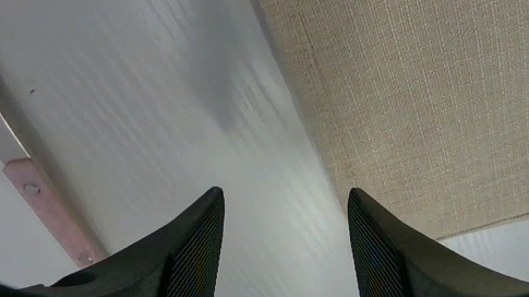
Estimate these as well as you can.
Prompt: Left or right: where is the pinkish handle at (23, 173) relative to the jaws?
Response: left

